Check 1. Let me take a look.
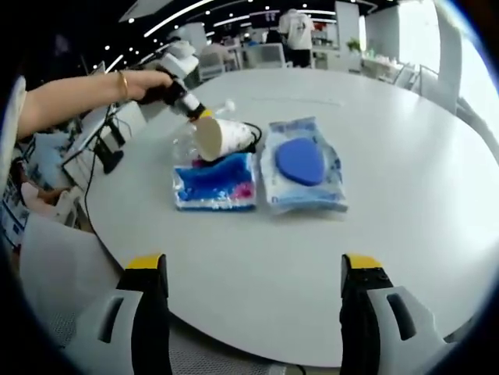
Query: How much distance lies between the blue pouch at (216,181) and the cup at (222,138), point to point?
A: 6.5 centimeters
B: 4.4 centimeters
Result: A
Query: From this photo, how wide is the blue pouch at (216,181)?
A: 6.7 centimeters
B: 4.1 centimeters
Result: A
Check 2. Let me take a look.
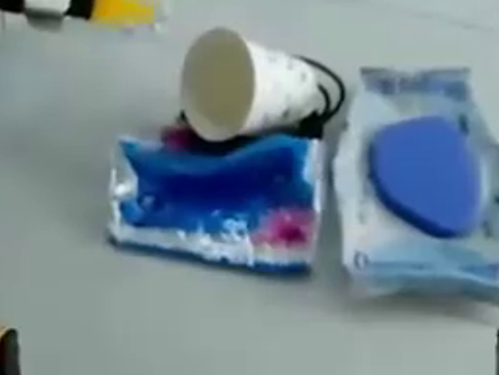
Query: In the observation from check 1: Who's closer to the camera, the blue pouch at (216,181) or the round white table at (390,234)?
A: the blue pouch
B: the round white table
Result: B
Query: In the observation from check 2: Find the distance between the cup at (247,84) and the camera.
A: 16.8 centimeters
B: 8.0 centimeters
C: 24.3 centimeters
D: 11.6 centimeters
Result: C
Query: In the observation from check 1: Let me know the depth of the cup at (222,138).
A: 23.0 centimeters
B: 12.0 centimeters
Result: A
